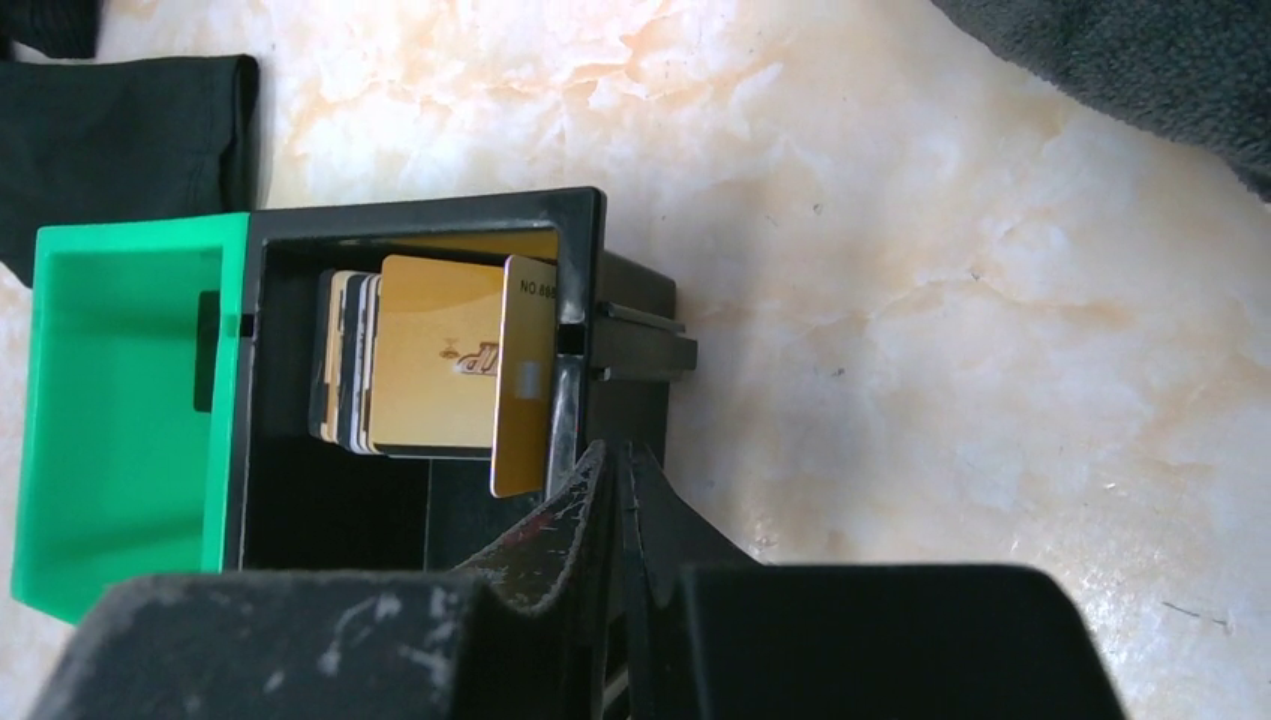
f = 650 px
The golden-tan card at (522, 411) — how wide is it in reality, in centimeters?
1.2
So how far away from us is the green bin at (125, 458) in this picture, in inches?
10.4
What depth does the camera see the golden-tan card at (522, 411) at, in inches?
5.6
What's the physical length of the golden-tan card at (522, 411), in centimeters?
5.2
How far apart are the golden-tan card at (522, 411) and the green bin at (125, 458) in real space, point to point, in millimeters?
225
